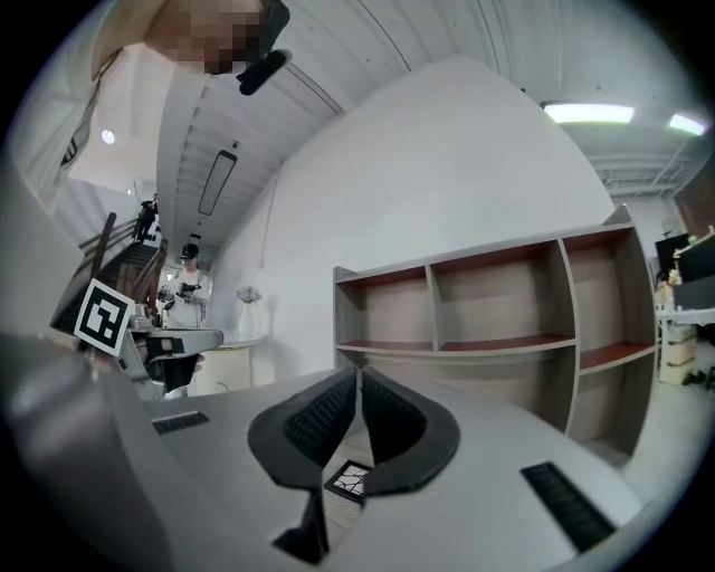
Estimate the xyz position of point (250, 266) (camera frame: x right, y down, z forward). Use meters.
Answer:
(-1.101, -0.188, 1.549)

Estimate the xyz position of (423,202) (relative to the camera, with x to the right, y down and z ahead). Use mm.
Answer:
(244, -309, 577)

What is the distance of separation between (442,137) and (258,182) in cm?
234.0

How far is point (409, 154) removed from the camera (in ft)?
2.123

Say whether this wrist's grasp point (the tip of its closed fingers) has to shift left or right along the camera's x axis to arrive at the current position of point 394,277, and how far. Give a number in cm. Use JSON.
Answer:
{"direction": "right", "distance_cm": 11.7}

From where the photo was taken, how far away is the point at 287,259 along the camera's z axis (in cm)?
108.9

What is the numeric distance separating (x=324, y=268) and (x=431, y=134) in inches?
32.83

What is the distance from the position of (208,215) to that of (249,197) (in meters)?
0.670

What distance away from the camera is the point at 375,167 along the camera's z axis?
75.7 centimetres

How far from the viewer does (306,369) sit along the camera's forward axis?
2.646 feet

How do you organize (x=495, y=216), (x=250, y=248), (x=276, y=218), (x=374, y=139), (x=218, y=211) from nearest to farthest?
(x=495, y=216), (x=374, y=139), (x=276, y=218), (x=250, y=248), (x=218, y=211)

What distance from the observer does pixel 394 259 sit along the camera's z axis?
615 mm

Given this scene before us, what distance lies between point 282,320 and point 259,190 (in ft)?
6.768

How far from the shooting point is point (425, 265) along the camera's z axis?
0.400 metres

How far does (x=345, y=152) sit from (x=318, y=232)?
0.590 metres

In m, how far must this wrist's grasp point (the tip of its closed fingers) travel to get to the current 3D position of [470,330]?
0.452

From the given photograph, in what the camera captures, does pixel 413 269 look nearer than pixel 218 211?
Yes

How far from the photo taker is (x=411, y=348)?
42.3cm

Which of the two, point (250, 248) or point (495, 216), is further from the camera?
point (250, 248)

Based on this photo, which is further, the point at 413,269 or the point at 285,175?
the point at 285,175

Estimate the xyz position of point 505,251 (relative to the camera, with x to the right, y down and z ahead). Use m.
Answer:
(0.335, -0.076, 0.312)

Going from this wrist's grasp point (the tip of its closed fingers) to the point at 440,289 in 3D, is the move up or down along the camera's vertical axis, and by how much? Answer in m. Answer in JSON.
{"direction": "up", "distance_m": 0.038}

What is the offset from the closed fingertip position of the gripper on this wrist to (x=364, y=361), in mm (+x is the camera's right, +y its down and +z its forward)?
(29, 240, 507)

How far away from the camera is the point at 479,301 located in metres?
0.415

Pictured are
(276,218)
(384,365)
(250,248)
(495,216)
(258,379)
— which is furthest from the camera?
(250,248)

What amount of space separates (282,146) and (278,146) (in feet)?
0.132

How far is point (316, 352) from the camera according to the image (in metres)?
0.781
